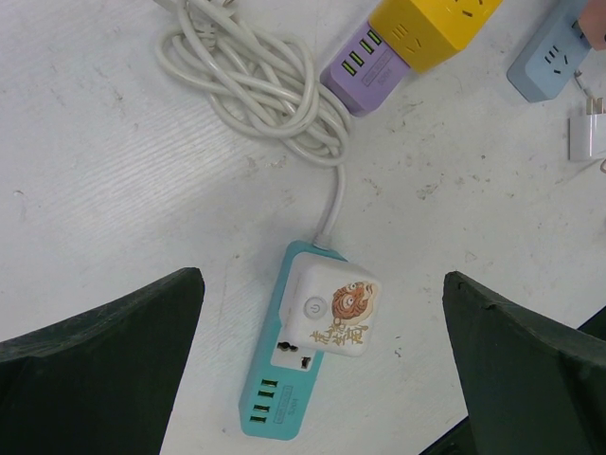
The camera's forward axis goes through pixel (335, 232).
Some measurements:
(1) Provide the 3D position vector of the teal power strip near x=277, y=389 in the camera's frame, axes x forward, y left, z up, in centimetres.
Solution: [32.8, 4.6, -12.5]
(2) what's the x/y/z offset of the white adapter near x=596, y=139 from the fingertips in centimetres? camera axes: x forward, y left, z up
Solution: [23.2, -25.0, 10.4]
